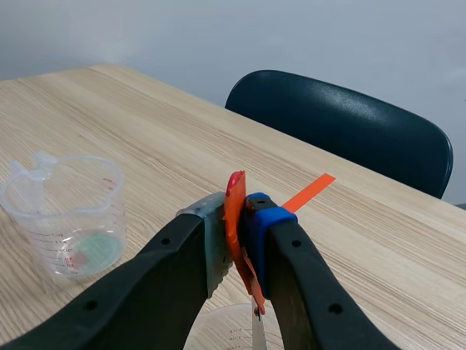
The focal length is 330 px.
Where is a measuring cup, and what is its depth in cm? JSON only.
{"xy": [71, 217], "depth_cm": 25.8}
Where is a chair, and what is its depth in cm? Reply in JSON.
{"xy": [350, 124], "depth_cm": 57.8}
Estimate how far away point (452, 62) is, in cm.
107.0
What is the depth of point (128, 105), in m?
0.623
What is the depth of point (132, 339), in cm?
6.7
